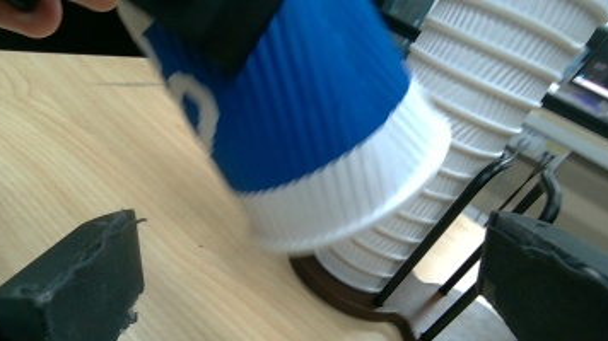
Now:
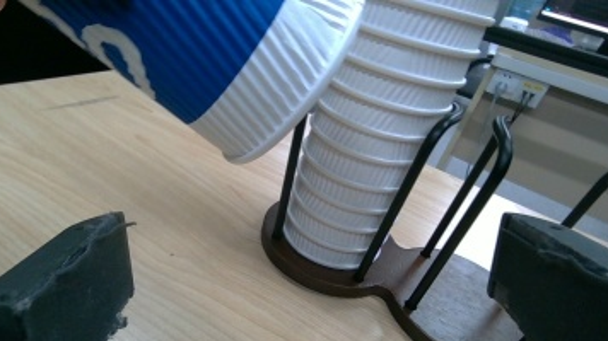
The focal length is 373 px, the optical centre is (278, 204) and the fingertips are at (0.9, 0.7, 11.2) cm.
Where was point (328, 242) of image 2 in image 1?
[355, 262]
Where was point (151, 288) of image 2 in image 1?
[178, 276]
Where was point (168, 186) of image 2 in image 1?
[202, 179]
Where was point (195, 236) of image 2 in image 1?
[224, 232]
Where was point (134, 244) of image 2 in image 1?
[164, 231]
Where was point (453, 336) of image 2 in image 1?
out of view
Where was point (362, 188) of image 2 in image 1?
[402, 215]
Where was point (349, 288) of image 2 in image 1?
[367, 311]
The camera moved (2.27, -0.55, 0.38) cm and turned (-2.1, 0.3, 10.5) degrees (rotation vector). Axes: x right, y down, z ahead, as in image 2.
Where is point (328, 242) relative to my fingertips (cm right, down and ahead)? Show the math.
In image 1: (355, 262)
Lens distortion: small
Corrected for the turn = (355, 262) rotated by (2.1, -0.3, -10.5) degrees = (361, 233)
Shift in x = 361 − 328 = 33 px
Pixels from centre = 361 − 278 = 83 px
Depth = (focal length × move right − pixels from centre × move ahead) ÷ shift = (373 × 2.27 − 83 × 0.38) ÷ 33 = (846.71 − 31.54) ÷ 33 = 815.17 ÷ 33 = 24.7 cm
Right of the camera = (x − centre x) × depth ÷ focal length = (328 − 278) × 24.7 ÷ 373 = 3.3 cm
Down from the camera = (y − centre y) × depth ÷ focal length = (242 − 204) × 24.7 ÷ 373 = 2.5 cm
Offset = (right, down, depth) − fingertips = (3.3, 2.5, 24.7) − (0.9, 0.7, 11.2) = (2.4, 1.8, 13.5) cm
Between the fingers? no
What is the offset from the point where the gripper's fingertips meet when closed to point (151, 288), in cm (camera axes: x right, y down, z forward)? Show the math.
In image 1: (178, 276)
Lens distortion: small
Corrected for the turn = (178, 276) rotated by (2.1, -0.3, -10.5) degrees = (190, 279)
Shift in x = 190 − 151 = 39 px
Pixels from centre = 190 − 278 = -88 px
Depth = (focal length × move right − pixels from centre × move ahead) ÷ shift = (373 × 2.27 − (-88) × 0.38) ÷ 39 = (846.71 − (-33.44)) ÷ 39 = 880.15 ÷ 39 = 22.6 cm
Right of the camera ≈ -7.8 cm
Down from the camera ≈ 5.2 cm
Offset = (right, down, depth) − fingertips = (-7.8, 5.2, 22.6) − (0.9, 0.7, 11.2) = (-8.7, 4.5, 11.4) cm
Between the fingers? no
